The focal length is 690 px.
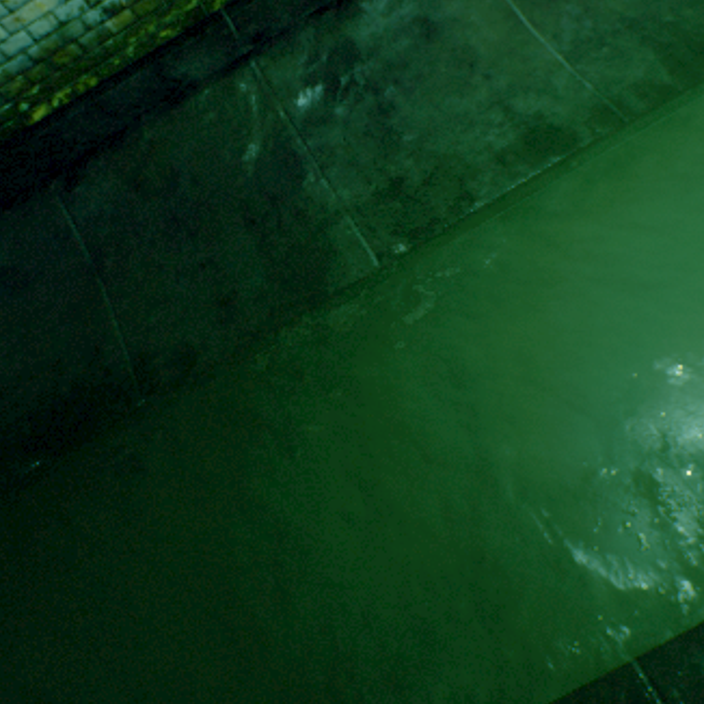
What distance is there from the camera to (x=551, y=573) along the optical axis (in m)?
2.58

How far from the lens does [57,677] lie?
115 inches

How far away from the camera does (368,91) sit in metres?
3.36

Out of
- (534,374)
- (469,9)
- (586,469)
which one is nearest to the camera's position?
(586,469)

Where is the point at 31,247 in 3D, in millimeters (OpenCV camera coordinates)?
(-1704, -561, 3462)

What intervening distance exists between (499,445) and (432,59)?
1895mm

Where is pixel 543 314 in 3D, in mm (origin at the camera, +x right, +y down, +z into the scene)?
(769, -181, 2943)

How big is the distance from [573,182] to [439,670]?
2.04m

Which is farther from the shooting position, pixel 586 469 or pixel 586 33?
pixel 586 33

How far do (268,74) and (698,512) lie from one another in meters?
2.64

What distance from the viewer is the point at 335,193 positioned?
329 centimetres

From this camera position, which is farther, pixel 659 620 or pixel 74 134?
pixel 74 134

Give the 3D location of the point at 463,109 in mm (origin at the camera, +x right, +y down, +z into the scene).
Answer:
(529, -1187, 3264)

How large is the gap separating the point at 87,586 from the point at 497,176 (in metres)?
2.52

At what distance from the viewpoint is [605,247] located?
117 inches

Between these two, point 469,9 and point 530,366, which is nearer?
point 530,366

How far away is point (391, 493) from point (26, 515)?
1.73 metres

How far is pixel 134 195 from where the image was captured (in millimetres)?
3436

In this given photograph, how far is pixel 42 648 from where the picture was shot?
9.76 feet

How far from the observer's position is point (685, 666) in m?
2.28

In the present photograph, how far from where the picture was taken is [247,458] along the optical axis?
305 cm

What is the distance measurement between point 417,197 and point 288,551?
5.32ft

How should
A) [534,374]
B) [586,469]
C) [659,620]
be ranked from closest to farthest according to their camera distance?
[659,620], [586,469], [534,374]
